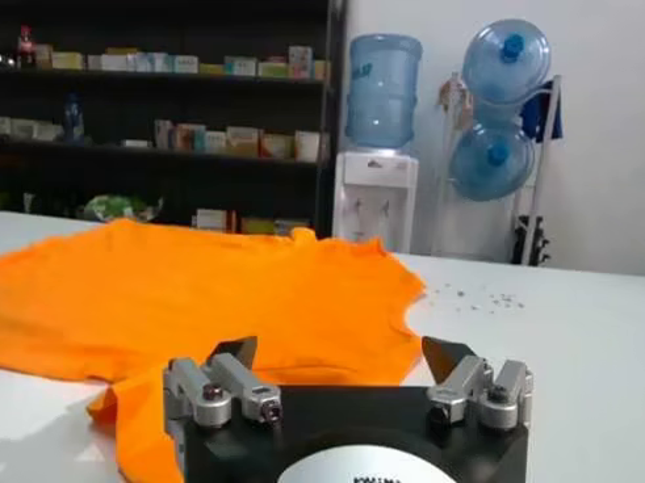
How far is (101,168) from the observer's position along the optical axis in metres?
2.119

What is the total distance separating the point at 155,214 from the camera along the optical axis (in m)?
2.048

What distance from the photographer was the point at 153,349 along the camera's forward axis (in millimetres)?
380

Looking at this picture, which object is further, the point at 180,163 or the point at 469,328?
the point at 180,163

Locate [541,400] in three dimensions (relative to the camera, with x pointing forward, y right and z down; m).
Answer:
(0.344, 0.175, 0.127)

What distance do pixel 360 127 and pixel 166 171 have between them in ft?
3.242

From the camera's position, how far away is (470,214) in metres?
1.901

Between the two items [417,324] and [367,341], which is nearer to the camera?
[367,341]

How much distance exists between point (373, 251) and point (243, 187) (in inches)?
56.21

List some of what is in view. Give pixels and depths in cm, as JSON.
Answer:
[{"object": "shirt", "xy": [159, 302], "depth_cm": 47.8}]

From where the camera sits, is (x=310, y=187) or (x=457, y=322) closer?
(x=457, y=322)

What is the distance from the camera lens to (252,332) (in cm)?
42.3

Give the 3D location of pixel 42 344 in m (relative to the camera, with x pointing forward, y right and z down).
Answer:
(0.378, -0.247, 0.091)

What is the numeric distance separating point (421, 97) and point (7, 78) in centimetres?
199.4

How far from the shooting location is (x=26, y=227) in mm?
736

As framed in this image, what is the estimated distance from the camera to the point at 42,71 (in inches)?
72.23

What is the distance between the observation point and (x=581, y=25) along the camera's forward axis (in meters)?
1.641

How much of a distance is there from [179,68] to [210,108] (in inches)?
8.93
